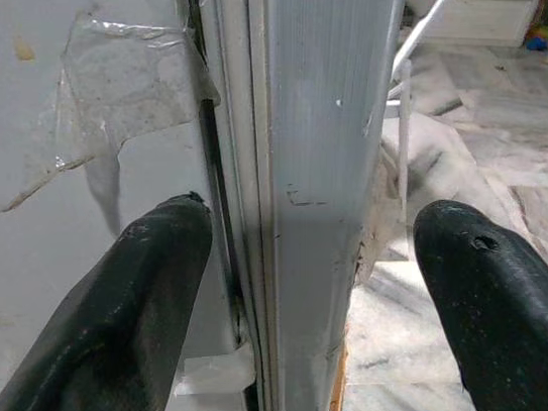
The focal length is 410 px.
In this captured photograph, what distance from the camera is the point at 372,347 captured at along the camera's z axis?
862 millimetres

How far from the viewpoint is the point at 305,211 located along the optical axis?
12.3cm

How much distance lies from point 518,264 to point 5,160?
11.2 cm

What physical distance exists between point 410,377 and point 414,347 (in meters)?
0.063

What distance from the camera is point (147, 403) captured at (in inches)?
2.67

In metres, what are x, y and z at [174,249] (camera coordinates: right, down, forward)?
(-0.019, 0.008, 0.078)

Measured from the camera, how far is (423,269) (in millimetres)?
104

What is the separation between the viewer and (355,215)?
0.124 meters

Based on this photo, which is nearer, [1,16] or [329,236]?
[1,16]

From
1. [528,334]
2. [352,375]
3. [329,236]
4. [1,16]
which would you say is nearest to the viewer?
[528,334]

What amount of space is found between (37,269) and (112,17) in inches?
2.86

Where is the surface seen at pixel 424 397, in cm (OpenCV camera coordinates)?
(29.8, 38.0, 80.1)

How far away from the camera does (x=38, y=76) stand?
0.088 metres

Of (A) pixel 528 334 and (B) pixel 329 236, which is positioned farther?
(B) pixel 329 236

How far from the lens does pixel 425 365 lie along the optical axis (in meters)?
0.839

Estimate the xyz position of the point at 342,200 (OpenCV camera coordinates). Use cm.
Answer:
(2.0, -0.2, 12.0)

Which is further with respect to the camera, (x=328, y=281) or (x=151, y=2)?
(x=328, y=281)

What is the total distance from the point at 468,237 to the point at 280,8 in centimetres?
5.8

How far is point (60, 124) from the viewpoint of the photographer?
0.094 meters

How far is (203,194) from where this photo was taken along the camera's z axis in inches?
4.14

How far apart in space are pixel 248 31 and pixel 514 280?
0.066 meters

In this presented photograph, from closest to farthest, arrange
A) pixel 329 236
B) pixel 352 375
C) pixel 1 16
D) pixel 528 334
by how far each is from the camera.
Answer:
pixel 528 334, pixel 1 16, pixel 329 236, pixel 352 375

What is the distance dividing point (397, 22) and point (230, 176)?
53 mm
